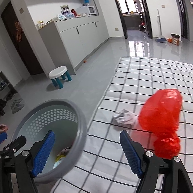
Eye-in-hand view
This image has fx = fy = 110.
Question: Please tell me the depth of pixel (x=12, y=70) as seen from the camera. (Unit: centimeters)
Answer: 179.0

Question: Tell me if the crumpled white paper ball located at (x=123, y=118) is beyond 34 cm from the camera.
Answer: no

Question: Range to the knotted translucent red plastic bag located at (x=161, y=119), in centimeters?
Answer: 14.8

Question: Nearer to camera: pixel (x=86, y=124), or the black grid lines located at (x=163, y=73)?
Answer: pixel (x=86, y=124)

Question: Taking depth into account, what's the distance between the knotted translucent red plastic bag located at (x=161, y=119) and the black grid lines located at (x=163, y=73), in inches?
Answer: 11.2

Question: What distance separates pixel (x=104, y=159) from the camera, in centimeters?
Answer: 17.9

